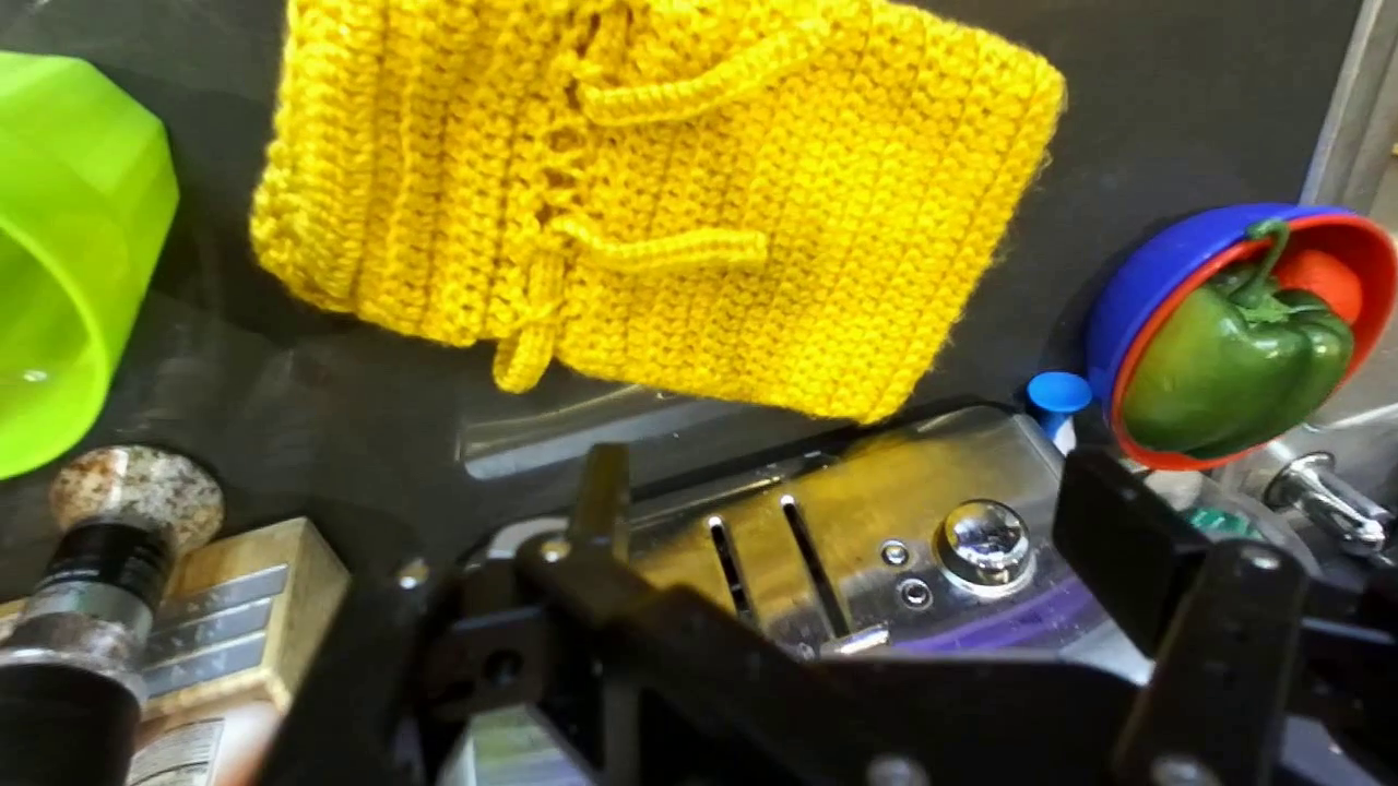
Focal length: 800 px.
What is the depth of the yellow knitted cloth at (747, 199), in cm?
28.2
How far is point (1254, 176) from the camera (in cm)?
37.9
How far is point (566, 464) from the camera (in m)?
0.38
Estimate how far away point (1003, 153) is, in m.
0.29
